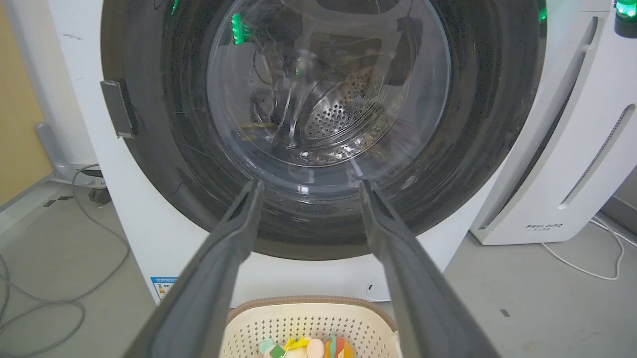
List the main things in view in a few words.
Washing machine, basket of colourful items, white appliance, cables, gripper fingers
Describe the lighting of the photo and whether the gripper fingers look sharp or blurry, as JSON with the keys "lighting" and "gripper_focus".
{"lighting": "bright", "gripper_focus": "blurry"}
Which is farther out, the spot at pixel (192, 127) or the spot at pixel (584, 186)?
spot at pixel (584, 186)
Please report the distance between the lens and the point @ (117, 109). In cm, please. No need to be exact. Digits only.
25
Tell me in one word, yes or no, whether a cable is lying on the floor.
Yes
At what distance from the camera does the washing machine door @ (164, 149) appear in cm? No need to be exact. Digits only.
29
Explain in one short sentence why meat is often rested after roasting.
Resting lets the juices settle so the meat stays moist when cut.
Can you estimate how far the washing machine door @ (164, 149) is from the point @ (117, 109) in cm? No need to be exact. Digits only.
6
